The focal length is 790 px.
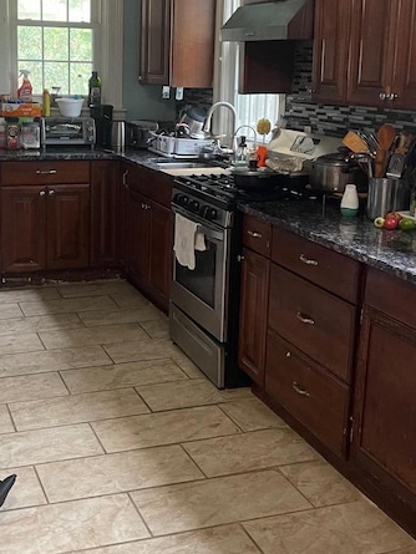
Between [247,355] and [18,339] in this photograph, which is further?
[18,339]

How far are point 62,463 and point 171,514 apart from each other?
0.52 m

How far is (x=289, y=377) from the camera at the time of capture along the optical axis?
3.22 meters

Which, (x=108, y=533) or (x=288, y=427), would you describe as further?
(x=288, y=427)

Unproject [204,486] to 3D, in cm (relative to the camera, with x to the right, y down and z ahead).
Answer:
(-1, 74, 286)

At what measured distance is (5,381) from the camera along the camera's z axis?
3682 mm

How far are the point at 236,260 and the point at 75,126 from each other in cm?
235

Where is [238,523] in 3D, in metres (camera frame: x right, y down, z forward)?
(0.10, 0.81, 2.64)

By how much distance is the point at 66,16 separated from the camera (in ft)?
18.1

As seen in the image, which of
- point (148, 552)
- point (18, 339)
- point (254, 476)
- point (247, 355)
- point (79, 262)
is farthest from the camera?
point (79, 262)

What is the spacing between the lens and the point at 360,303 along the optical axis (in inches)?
106

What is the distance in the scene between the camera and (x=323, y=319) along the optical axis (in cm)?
292

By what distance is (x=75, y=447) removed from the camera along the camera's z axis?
122 inches

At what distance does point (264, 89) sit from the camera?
4155 mm

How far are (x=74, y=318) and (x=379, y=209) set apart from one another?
2.13 m

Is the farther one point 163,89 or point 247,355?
point 163,89

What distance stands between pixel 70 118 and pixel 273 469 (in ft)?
10.8

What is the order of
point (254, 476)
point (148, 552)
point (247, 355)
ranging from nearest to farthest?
point (148, 552) → point (254, 476) → point (247, 355)

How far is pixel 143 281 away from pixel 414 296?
107 inches

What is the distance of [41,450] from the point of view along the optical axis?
307cm

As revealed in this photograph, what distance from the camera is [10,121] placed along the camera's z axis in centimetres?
520

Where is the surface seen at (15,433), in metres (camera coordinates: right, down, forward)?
(-0.78, 0.63, 3.19)

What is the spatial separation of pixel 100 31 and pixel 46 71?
1.61ft
